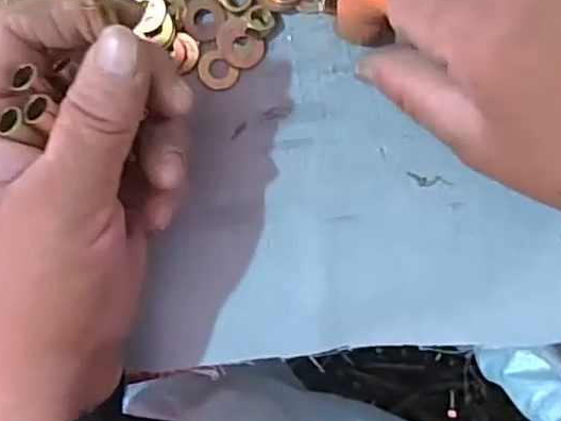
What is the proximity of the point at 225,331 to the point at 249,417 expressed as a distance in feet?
0.345

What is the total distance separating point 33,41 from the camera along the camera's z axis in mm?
187

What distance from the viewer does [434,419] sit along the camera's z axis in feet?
2.035

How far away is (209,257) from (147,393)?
0.123m

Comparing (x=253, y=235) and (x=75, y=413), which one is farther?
(x=253, y=235)

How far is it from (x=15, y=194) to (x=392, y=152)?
0.469 ft

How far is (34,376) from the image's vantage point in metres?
0.194

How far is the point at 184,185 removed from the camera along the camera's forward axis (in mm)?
252

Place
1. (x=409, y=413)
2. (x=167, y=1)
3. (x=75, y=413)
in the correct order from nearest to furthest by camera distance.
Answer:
(x=75, y=413), (x=167, y=1), (x=409, y=413)

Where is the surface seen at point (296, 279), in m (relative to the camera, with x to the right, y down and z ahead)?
(0.005, 0.027, 0.260)

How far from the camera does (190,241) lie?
255 millimetres

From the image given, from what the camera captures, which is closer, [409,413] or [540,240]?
[540,240]

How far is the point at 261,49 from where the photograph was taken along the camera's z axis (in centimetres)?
25.3

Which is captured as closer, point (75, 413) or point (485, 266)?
point (75, 413)

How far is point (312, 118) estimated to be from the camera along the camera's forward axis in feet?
0.834

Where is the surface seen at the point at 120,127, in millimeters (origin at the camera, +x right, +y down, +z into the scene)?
(-48, -25, 183)

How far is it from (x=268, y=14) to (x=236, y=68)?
24 mm

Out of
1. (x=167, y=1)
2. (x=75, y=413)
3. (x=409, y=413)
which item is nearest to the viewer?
(x=75, y=413)

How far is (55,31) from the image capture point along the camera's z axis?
187mm

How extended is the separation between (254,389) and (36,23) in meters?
0.250

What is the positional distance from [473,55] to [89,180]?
0.114 m

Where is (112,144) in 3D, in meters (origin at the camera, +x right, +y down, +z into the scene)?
(-0.050, -0.020, 0.182)

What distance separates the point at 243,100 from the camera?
0.254 meters
